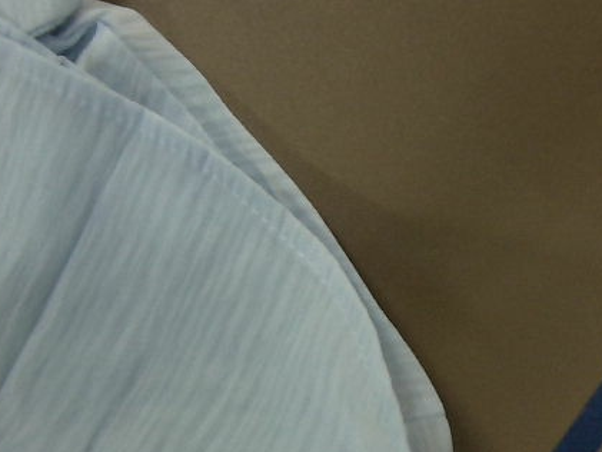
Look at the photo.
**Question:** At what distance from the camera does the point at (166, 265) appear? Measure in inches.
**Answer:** 7.8 in

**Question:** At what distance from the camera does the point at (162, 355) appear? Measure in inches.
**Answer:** 7.8 in

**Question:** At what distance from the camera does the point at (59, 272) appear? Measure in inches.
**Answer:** 8.0 in

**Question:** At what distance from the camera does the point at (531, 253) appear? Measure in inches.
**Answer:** 7.3 in

